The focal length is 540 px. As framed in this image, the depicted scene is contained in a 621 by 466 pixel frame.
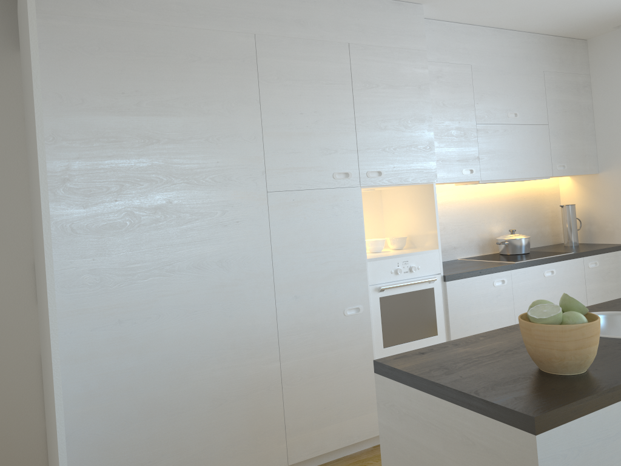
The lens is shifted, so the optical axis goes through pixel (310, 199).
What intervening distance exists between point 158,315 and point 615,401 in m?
1.92

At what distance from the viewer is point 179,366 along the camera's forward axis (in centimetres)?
259

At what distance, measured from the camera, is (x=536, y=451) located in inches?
46.0

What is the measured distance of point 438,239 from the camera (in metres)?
3.45

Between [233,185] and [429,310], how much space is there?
1.51 meters

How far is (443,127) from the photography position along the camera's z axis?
376cm

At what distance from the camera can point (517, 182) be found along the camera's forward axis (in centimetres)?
466

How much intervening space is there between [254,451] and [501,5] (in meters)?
3.15

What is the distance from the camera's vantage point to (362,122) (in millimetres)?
3187

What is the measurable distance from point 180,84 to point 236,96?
0.30 m

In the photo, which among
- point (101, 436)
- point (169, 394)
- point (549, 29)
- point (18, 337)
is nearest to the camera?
point (101, 436)

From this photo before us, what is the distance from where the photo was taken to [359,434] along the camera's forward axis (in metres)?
3.06

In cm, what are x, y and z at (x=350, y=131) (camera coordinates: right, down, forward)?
(24, -40, 314)

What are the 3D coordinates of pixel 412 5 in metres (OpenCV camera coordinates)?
(0.65, -1.24, 3.42)

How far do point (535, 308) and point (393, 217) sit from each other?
2377 millimetres

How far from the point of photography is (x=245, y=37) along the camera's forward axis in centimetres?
285

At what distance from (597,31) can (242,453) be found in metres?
4.14

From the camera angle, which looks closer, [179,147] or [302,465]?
[179,147]

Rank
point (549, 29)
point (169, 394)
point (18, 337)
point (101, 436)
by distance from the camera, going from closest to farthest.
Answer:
point (101, 436) → point (169, 394) → point (18, 337) → point (549, 29)

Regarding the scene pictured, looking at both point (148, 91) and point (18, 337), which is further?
point (18, 337)

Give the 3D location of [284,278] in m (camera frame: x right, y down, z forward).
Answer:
(-0.14, 0.42, 2.89)

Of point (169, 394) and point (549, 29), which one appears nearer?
point (169, 394)

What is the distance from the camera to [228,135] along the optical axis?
2.78 metres
